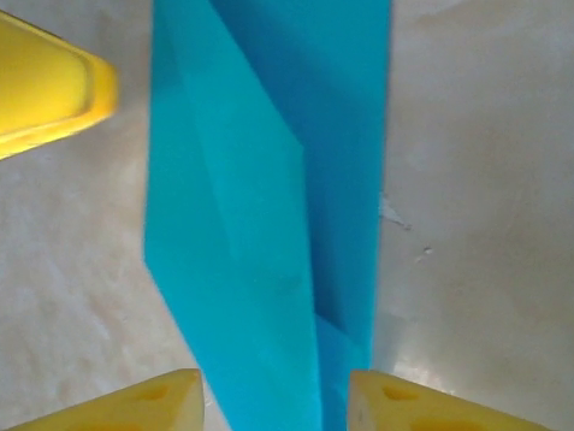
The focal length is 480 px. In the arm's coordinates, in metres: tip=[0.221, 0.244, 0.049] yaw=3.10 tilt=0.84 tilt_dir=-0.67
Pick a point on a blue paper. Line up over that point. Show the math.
Blue paper: at (271, 40)
Spot straight below the gripper: (367, 354)
Error right in the picture: about -0.030 m
Error up in the picture: about 0.086 m
Picture right, in the arm's axes = (cos(yaw), sin(yaw)) = (cos(3.10), sin(3.10)) = (-0.999, 0.042)
Picture up, in the arm's axes = (-sin(yaw), cos(yaw)) = (-0.042, -0.999)
Move = error right * picture right + error up * picture up = -0.030 * (-0.999, 0.042) + 0.086 * (-0.042, -0.999) = (0.026, -0.087) m
Goal = tip + move = (0.221, 0.244) + (0.026, -0.087) = (0.247, 0.157) m
Distance to move = sqrt(0.026^2 + (-0.087)^2) = 0.091 m
Lined up to begin with (within 0.02 m)? 0.091 >= 0.02, so no
